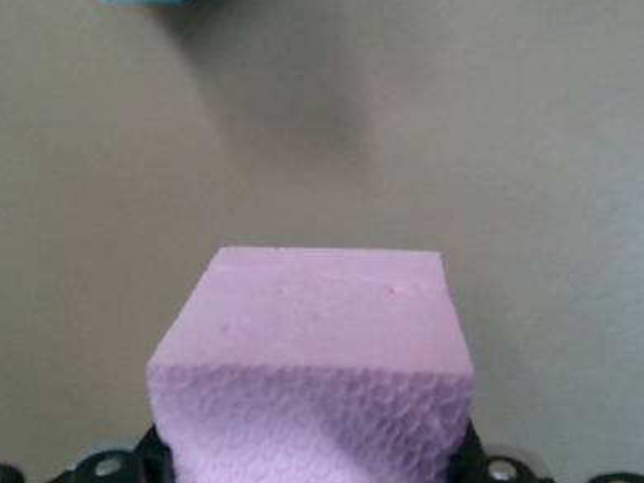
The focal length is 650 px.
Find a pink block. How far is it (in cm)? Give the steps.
Location: (311, 380)
Edge pixels: (155, 413), (468, 413)
Size in pixels = 468 − 155 = 313 px
True size ≈ 5.8 cm
Depth = focal length × true size / size in pixels = 650 × 5.8 / 313 = 12.0 cm
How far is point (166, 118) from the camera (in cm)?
31.5
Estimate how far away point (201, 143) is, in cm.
31.5
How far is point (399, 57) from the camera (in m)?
0.285
